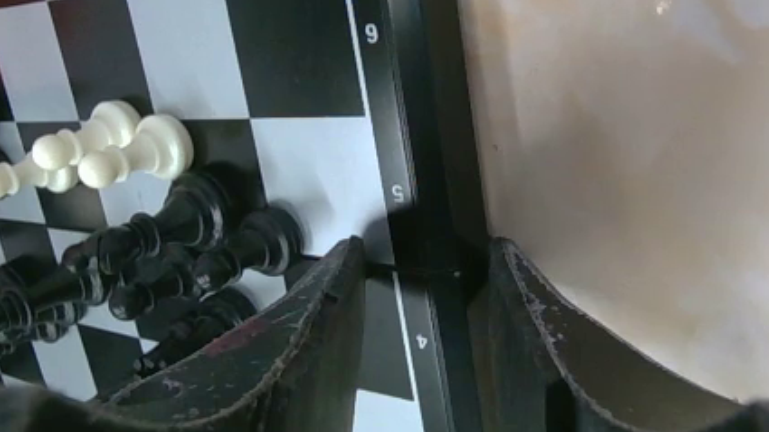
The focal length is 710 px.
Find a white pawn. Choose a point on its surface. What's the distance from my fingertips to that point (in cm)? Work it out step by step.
Where the fingertips would meet: pixel (427, 254), depth ~ 14.9 cm
White pawn: pixel (161, 147), depth ~ 16.5 cm
Forward = object depth - fingertip depth = 16.5 - 14.9 = 1.6 cm
Right of the fingertips ~ -6.2 cm
Down from the fingertips ~ -2.3 cm
Straight-line distance = sqrt(forward**2 + right**2 + down**2) = sqrt(1.6**2 + (-6.2)**2 + (-2.3)**2) = 6.8 cm
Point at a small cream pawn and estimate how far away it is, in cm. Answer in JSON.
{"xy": [0, 179], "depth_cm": 18.1}
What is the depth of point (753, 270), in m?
0.13
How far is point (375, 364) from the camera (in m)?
0.16
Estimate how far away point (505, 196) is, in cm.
14.8
